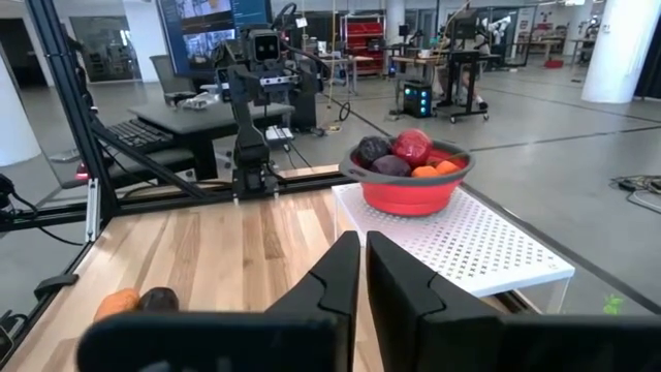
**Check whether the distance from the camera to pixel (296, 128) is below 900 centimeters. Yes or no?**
Yes.

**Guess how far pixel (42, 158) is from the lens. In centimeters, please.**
371.2

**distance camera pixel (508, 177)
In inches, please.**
118.2

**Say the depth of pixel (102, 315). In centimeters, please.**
46.7

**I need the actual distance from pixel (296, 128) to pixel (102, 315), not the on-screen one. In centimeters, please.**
432.1

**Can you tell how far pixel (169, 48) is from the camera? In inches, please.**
55.3

